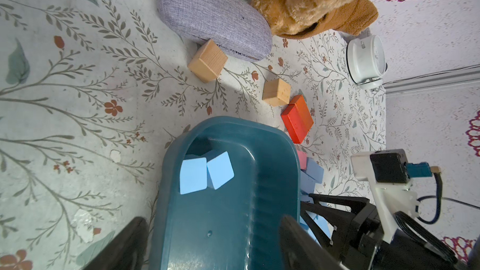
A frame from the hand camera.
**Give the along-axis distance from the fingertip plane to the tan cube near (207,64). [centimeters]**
roughly 13.9 centimetres

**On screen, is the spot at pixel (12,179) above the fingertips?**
yes

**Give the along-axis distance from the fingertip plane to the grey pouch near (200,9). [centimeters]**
roughly 15.0 centimetres

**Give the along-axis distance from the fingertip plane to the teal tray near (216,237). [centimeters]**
roughly 7.1 centimetres

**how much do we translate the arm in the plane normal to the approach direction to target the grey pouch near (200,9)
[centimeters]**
left by 1.7 centimetres and up by 10.3 centimetres

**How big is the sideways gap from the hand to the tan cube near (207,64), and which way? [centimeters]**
left by 1.1 centimetres

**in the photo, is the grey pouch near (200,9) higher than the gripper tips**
yes

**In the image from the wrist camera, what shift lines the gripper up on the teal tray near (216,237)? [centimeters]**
left by 0.1 centimetres and down by 12.1 centimetres

